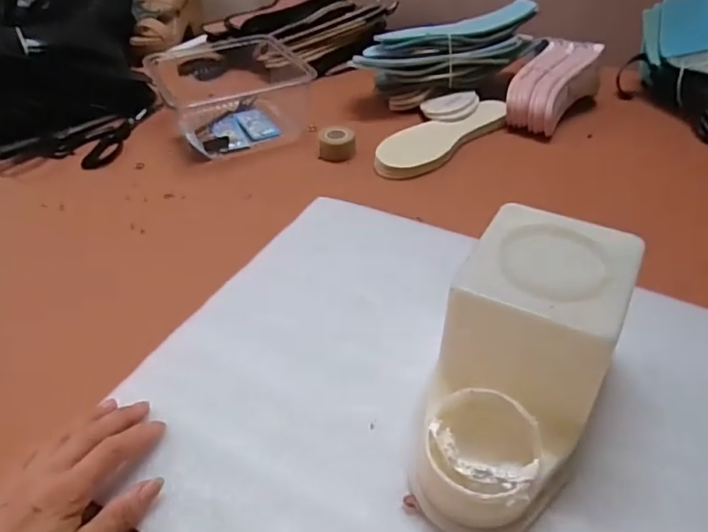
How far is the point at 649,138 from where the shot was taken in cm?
71.8

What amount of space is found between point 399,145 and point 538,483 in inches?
17.98

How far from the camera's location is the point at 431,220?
1.991 ft

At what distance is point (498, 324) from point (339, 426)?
139mm

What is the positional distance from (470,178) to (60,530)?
0.505m

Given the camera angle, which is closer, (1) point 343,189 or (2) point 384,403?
(2) point 384,403

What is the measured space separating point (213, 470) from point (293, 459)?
2.13 inches

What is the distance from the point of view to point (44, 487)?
1.055 feet

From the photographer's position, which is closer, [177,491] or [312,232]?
[177,491]

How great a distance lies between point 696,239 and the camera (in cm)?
51.5

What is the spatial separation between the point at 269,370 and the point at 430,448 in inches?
6.06

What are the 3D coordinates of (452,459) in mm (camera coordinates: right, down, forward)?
(58, 114, 332)

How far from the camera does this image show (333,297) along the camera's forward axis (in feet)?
1.623

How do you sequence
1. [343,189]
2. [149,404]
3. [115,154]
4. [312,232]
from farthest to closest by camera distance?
1. [115,154]
2. [343,189]
3. [312,232]
4. [149,404]

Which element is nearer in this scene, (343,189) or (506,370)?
(506,370)

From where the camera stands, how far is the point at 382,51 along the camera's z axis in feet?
2.593

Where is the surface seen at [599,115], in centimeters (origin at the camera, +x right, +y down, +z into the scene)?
(34.0, -20.8, 78.4)

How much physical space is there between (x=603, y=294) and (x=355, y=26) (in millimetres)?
724

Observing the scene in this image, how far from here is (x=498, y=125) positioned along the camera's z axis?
0.740 meters

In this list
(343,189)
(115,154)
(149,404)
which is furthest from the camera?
(115,154)

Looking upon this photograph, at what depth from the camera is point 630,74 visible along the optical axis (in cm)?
83.0

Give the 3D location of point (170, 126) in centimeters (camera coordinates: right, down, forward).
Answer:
(-25.3, -19.2, 76.5)

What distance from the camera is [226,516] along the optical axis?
13.74 inches
